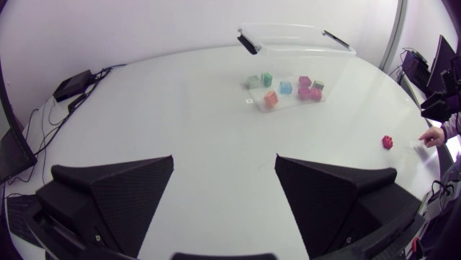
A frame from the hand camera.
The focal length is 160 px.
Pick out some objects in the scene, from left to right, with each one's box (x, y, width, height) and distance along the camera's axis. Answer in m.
- clear plastic container: [238, 24, 118, 88]; 0.258 m
- clear plastic lid: [238, 24, 118, 33]; 0.407 m
- green cube: [247, 75, 14, 14]; 0.454 m
- green cube: [261, 72, 11, 15]; 0.322 m
- pink cube: [264, 91, 14, 17]; 0.380 m
- blue cube: [279, 82, 13, 12]; 0.353 m
- pink cube: [297, 87, 14, 13]; 0.381 m
- pink cube: [299, 76, 13, 11]; 0.344 m
- red block: [310, 87, 12, 14]; 0.390 m
- green cube: [313, 80, 11, 10]; 0.363 m

